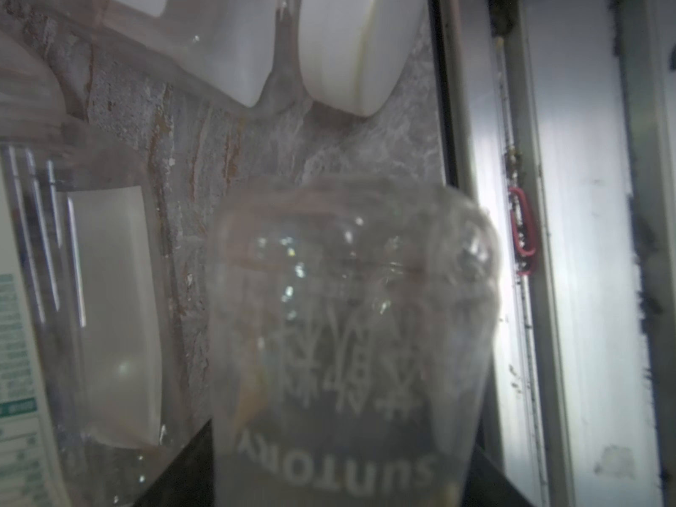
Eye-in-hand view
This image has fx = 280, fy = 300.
Could you estimate how far the spot at pixel (522, 267) is from the camera, in mm? A rough figure will do. Reply in plain English.
Answer: Estimated at 94mm.
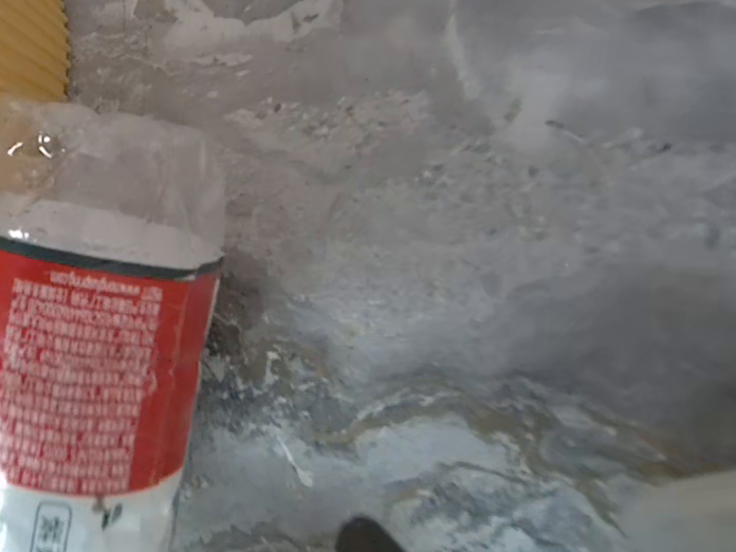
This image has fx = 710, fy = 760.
Could you estimate how far the spot at pixel (313, 122) is from the camera, in mm? A rough figure will do. Reply in plain English.
Answer: Estimated at 182mm.
